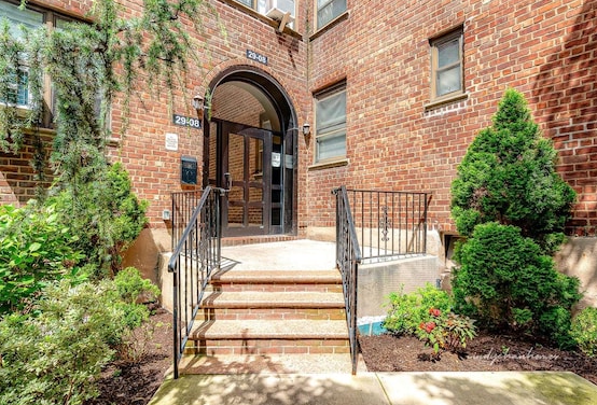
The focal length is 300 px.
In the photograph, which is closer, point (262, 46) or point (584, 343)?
point (584, 343)

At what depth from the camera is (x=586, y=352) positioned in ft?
8.21

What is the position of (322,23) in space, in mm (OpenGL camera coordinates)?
(562, 4075, -6697)

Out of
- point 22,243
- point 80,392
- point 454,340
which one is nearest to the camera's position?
point 80,392

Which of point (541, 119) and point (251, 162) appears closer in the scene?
point (541, 119)

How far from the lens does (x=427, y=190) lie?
453 centimetres

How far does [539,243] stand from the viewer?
127 inches

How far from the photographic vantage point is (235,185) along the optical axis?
6073mm

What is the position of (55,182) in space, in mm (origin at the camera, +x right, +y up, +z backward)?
(-2313, 194, -2948)

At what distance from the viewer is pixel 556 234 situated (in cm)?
312

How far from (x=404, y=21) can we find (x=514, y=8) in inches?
66.0

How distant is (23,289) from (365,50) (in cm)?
585

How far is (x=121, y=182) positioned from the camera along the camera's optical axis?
406 cm

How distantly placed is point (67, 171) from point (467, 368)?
411cm

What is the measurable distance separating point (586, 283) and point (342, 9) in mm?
6244

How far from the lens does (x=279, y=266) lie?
3739 millimetres

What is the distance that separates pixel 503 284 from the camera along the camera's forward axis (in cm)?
307

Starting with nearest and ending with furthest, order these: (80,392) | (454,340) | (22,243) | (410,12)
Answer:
(80,392) < (22,243) < (454,340) < (410,12)

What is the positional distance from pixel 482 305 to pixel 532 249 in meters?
0.80

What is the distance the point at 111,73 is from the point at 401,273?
12.8 feet

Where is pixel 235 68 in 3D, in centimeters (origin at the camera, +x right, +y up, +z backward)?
(-119, 257, -573)

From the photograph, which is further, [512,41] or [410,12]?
[410,12]

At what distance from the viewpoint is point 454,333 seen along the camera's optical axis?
9.61 feet
